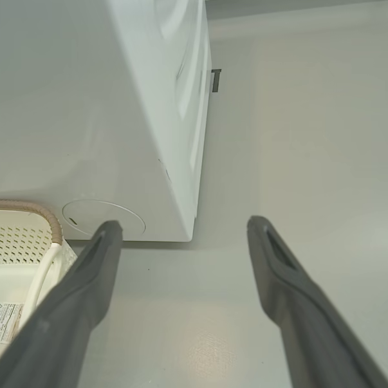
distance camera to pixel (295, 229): 0.469 m
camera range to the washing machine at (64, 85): 0.238 m
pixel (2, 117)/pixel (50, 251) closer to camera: pixel (2, 117)
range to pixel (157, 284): 0.447 m
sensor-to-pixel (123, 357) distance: 0.400 m
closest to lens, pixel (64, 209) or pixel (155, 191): pixel (155, 191)
